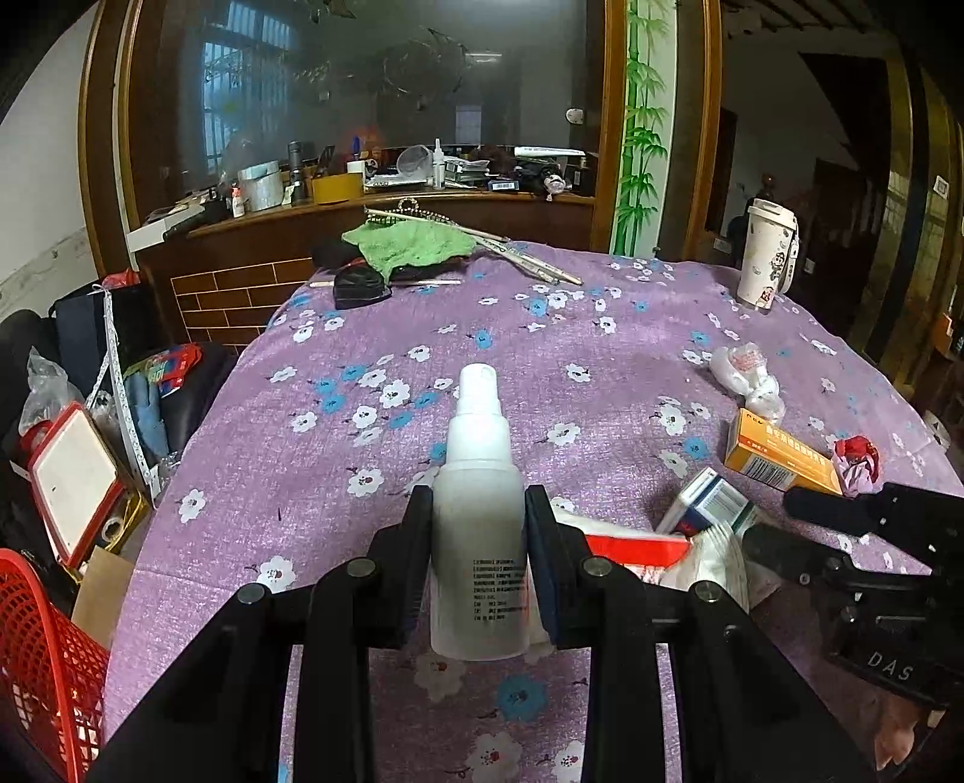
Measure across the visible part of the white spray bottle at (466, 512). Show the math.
True size ≈ 2.7 cm
Edge pixels: (433, 512), (523, 512)
Apparent size = 523 − 433 = 90 px
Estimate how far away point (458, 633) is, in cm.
8.9
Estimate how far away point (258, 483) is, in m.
0.195
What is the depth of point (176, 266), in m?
0.678
